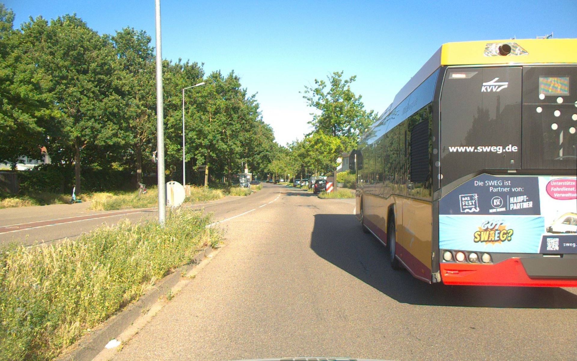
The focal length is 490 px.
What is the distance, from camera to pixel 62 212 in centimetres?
2804

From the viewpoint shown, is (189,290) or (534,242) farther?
(189,290)

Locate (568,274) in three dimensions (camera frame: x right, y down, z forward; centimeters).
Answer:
(291, 98, 514)

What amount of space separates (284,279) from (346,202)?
2440cm

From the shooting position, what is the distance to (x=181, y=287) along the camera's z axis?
278 inches

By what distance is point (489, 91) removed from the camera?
518cm

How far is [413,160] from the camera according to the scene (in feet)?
22.3

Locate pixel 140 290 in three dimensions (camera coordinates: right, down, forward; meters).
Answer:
(-1.88, 1.32, 5.95)

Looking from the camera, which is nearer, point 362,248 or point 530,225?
point 530,225

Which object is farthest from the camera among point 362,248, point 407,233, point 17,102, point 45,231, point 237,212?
point 17,102

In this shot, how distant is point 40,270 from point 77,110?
33632mm

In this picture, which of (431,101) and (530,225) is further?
(431,101)

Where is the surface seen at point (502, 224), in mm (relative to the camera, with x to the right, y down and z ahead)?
(2221, 477, 5162)

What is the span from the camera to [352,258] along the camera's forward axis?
382 inches

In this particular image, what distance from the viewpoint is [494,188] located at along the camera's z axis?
17.0 feet

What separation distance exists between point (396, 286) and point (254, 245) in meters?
5.03

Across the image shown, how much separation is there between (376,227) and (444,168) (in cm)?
606

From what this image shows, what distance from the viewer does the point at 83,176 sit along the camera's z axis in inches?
1766

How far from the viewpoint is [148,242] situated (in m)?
7.95

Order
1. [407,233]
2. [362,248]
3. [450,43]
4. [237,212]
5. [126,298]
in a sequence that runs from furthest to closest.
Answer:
[237,212], [362,248], [407,233], [450,43], [126,298]

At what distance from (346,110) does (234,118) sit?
9859mm

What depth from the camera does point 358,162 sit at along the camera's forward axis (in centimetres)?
1667

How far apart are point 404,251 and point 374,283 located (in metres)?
0.77
